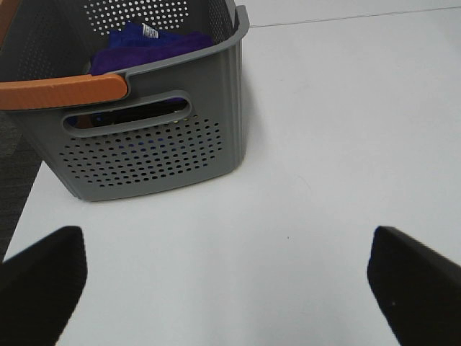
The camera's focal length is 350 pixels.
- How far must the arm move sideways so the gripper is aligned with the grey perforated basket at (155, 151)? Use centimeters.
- Left by 7.6 cm.
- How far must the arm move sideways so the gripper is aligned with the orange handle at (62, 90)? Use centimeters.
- Left by 13.5 cm.
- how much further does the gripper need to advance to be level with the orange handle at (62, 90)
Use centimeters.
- 19.6 cm.
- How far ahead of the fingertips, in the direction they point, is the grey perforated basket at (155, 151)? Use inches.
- 10.3 in.
